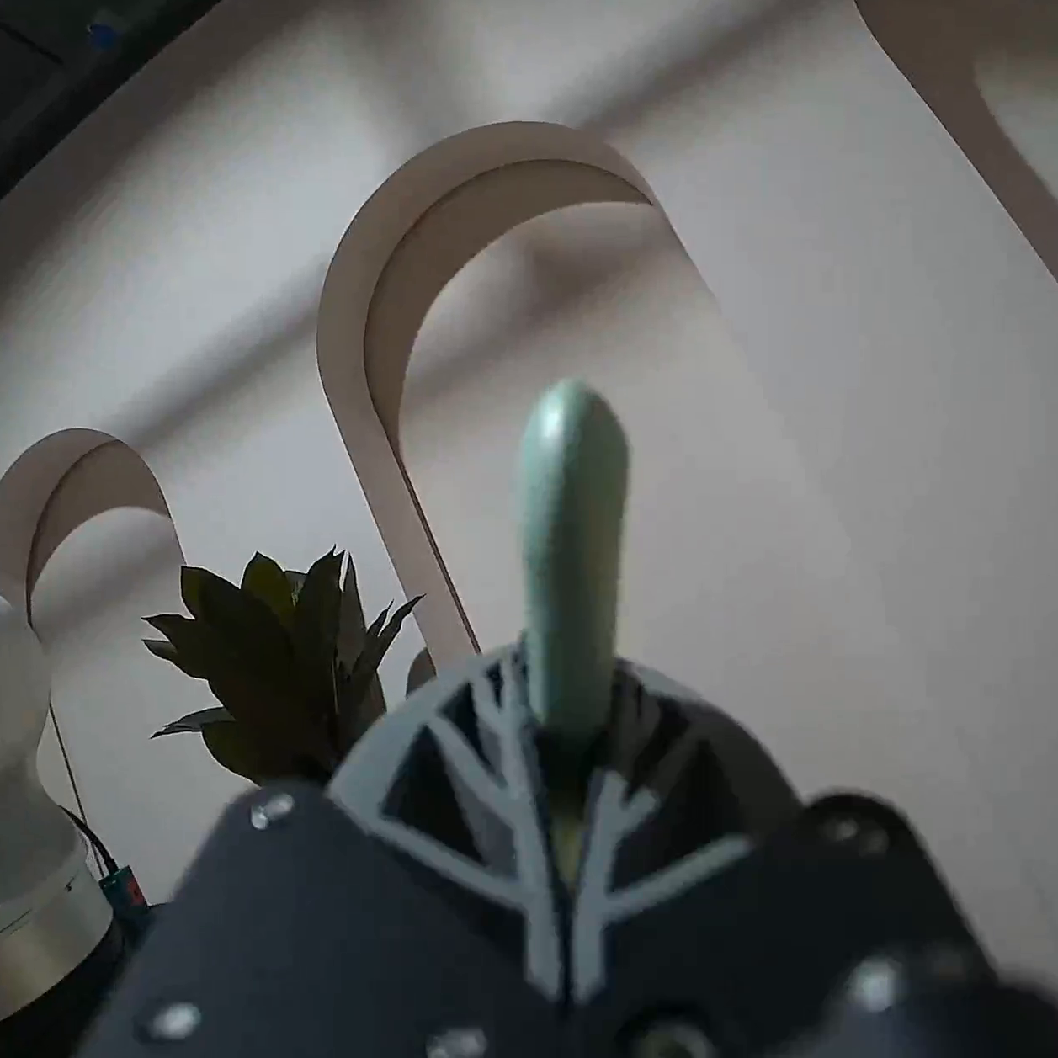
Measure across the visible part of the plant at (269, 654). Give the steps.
Real size ≈ 37.9 cm
Opposite edges: (219, 762), (313, 564)
Size in the image = √((313 − 219)² + (762 − 564)²) = 219 px
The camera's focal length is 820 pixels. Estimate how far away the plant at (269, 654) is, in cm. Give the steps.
Distance = focal length × real size / size in the image = 820 × 37.9 / 219 = 141.9 cm
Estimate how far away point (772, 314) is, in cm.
144.2
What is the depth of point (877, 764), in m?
1.438
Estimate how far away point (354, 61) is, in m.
1.853
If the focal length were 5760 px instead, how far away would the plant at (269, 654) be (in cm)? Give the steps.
Distance = focal length × real size / size in the image = 5760 × 37.9 / 219 = 996.8 cm
